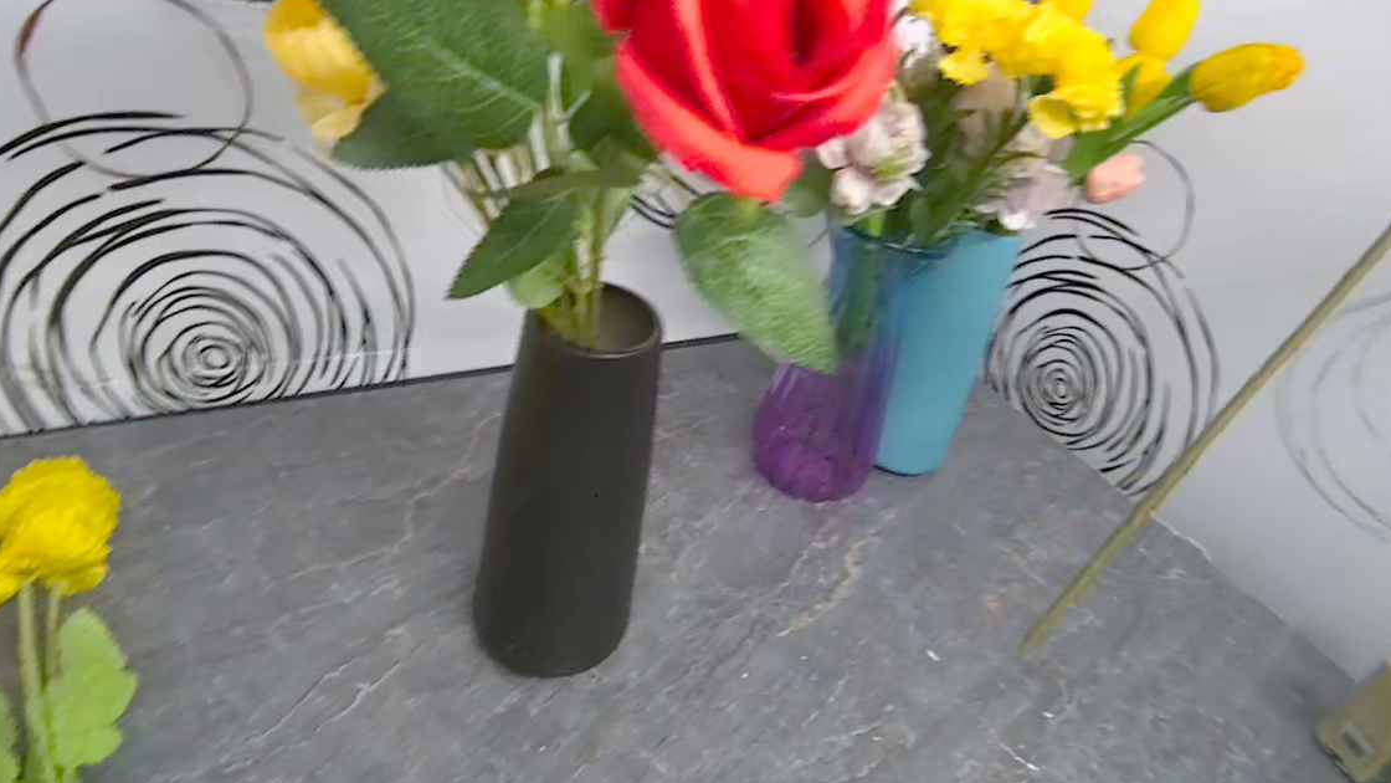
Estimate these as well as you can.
When rendering a z-buffer whose values increase with distance from the camera, which has the larger value, the purple vase at column 821, row 410 or the black vase at column 573, row 462?
The purple vase.

If every pixel's x is replaced by image width minus x, does the purple vase at column 821, row 410 then sit to the left or right of the black vase at column 573, row 462?
Left.

Would it be wrong to deny that the teal vase at column 945, row 307 is to the left of the black vase at column 573, row 462, from the camera's perspective?
No.

Suppose a depth sensor's output is colored so far things are bright and near things are dark. Which of the black vase at column 573, row 462 or the teal vase at column 945, row 307 shows up darker?
The black vase.

